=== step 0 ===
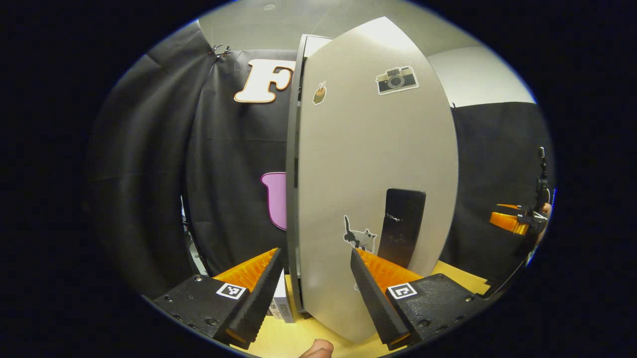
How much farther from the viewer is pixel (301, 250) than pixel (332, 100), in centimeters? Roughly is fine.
~9 centimeters
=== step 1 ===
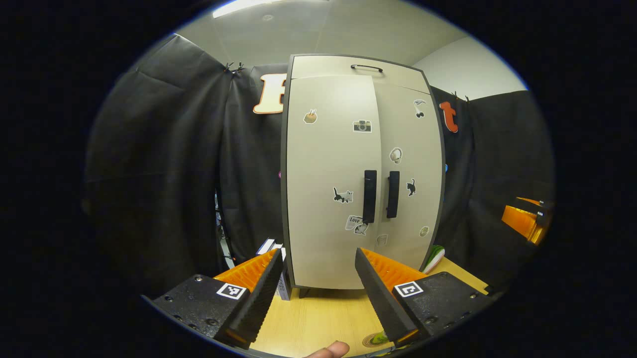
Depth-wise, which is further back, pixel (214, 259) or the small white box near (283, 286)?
Pixel (214, 259)
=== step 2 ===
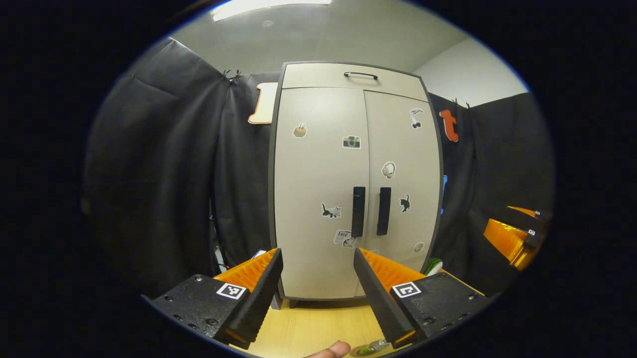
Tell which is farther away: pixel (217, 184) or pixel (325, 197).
Pixel (217, 184)
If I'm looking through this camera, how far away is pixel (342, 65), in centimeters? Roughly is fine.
~41 centimeters
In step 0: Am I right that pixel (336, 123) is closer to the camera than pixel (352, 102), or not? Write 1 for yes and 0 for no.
0
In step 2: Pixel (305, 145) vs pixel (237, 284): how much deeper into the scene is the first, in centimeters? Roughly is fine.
~31 centimeters
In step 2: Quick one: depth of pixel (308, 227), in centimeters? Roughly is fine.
~39 centimeters
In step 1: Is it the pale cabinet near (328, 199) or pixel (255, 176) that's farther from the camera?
Pixel (255, 176)
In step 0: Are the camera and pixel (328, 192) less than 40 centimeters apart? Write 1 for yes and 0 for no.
1
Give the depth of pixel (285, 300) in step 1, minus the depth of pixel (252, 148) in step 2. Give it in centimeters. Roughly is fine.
-25 centimeters
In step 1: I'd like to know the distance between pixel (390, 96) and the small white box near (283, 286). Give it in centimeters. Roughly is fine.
~83 centimeters
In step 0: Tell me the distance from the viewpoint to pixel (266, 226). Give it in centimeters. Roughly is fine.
~65 centimeters
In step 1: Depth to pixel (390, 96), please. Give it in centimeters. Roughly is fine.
~38 centimeters
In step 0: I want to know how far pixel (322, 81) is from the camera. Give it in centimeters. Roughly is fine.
~22 centimeters
